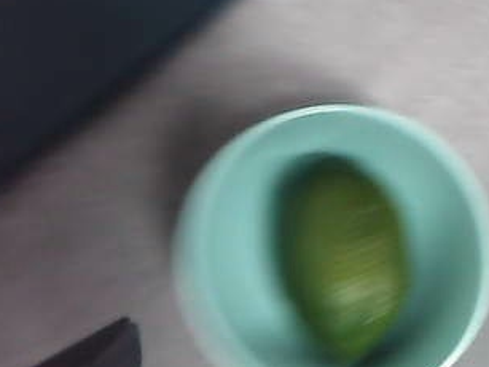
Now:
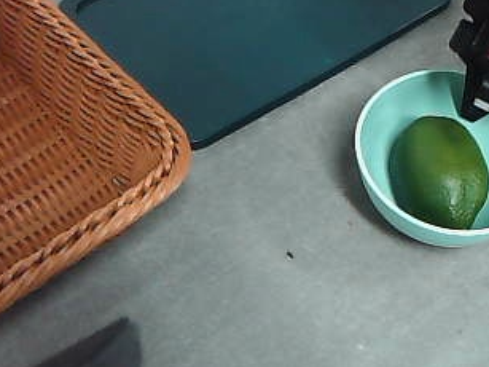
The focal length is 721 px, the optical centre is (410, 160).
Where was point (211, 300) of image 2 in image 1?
out of view
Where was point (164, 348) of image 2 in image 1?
out of view
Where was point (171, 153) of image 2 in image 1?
out of view
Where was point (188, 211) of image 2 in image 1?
out of view
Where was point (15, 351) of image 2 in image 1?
out of view
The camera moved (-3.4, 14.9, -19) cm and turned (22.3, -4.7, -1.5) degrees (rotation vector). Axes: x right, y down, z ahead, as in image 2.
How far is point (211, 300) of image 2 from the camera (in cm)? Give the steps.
Same point in image 1: out of view, so can't triangulate
Estimated depth ≈ 41.8 cm
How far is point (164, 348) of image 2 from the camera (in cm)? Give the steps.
Same point in image 1: out of view, so can't triangulate
Estimated depth ≈ 39.9 cm
